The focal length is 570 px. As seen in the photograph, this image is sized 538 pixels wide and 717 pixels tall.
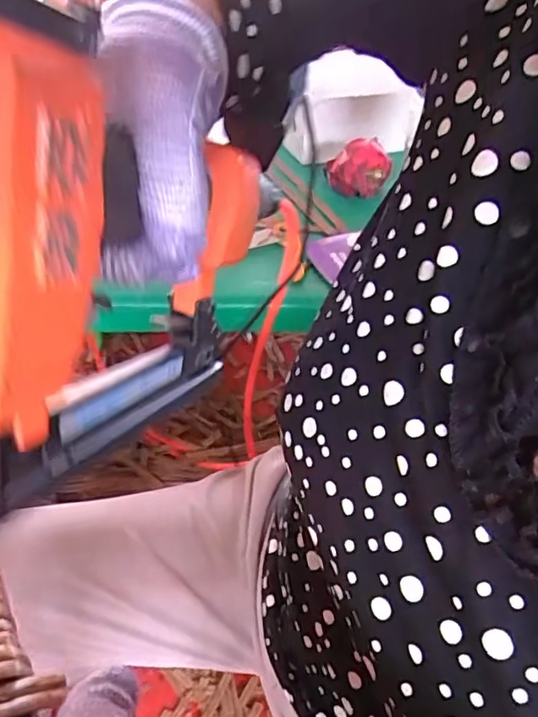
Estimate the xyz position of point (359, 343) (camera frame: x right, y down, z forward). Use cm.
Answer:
(3.5, -0.5, 21.8)

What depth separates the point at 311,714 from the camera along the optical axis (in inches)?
11.43

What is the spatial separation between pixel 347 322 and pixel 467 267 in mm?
65

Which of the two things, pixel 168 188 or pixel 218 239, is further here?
pixel 218 239

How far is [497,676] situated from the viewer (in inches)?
6.12

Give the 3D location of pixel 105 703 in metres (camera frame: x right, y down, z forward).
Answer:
(-0.050, 0.106, 0.172)

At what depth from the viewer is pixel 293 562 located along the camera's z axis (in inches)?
11.26

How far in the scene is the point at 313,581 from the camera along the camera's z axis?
26.8 cm

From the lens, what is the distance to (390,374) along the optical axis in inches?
7.82

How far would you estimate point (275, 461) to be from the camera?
47.1 cm

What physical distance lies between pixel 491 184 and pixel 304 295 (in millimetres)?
428

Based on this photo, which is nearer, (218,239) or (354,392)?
(354,392)

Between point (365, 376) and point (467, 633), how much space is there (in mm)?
92

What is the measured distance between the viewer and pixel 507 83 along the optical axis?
0.18 metres

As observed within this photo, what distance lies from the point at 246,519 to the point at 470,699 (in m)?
0.29

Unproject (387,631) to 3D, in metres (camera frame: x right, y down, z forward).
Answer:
(0.041, 0.094, 0.187)

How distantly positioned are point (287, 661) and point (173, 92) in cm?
28.6

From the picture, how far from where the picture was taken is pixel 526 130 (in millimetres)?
171

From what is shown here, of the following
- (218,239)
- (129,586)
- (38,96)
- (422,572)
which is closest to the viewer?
(38,96)

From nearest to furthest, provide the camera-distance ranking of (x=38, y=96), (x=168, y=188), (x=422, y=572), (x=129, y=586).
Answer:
(x=38, y=96)
(x=422, y=572)
(x=168, y=188)
(x=129, y=586)

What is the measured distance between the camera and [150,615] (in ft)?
1.38

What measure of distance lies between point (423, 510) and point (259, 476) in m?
0.29
